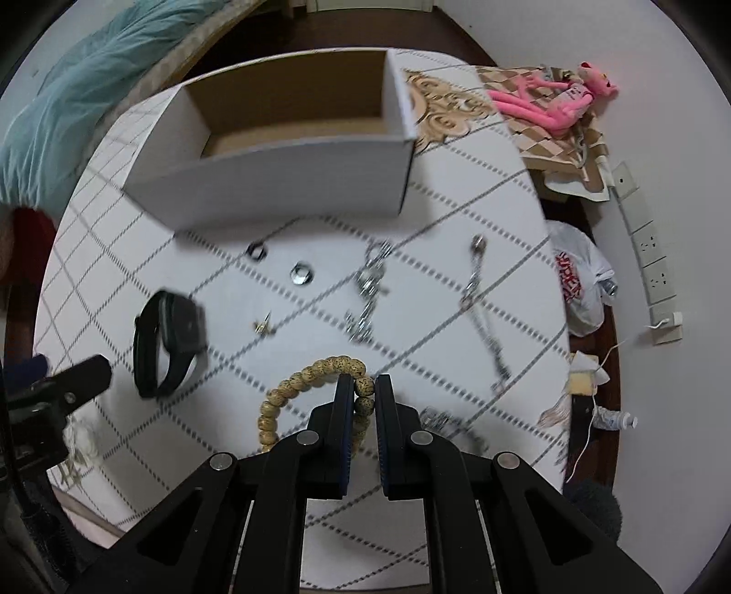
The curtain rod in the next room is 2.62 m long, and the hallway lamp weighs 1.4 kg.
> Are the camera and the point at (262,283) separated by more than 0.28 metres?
No
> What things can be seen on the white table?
There is an open box, a black wristband or watch, a beaded bracelet, some silver chains, rings and a small gold piece of jewellery.
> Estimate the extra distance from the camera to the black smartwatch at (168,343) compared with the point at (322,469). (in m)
Around 0.075 metres
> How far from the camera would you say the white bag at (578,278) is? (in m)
Around 0.477 metres
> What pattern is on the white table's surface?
Crisscrossing diagonal grey lines
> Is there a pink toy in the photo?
Yes, at the top right.
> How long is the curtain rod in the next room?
2.62 m
